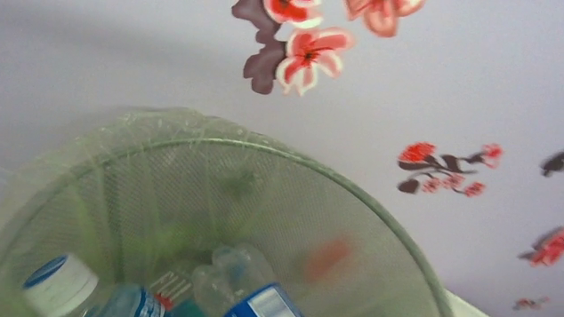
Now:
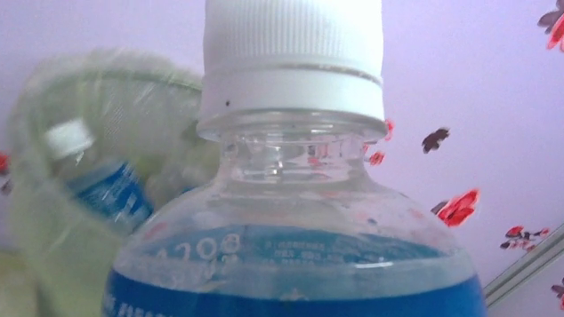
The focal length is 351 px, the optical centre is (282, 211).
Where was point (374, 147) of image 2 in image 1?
[472, 178]
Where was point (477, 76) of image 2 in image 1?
out of view
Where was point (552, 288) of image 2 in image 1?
out of view
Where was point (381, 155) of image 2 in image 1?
[480, 186]
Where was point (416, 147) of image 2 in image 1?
[532, 172]
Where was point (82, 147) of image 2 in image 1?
[81, 302]
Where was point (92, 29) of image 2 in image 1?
[91, 85]
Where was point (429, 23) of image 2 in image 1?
out of view
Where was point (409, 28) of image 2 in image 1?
[549, 19]
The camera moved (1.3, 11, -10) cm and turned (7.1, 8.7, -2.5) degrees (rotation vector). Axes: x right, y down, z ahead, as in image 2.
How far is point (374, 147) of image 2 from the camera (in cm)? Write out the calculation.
In image 1: (472, 178)
Lens distortion: small
Corrected for the turn = (472, 178) rotated by (-7.1, -8.7, 2.5) degrees = (408, 229)
Parallax in y = 229 - 147 = 82 px
Pixels from centre = 229 - 211 = 18 px
Depth = (focal length × move down - pixels from centre × move ahead) / parallax = (351 × 11 - 18 × (-10)) / 82 = (3861 - (-180)) / 82 = 4041 / 82 = 49.3 cm
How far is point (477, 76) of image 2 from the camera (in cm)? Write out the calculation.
In image 1: out of view, so can't triangulate
Depth ≈ 45.0 cm
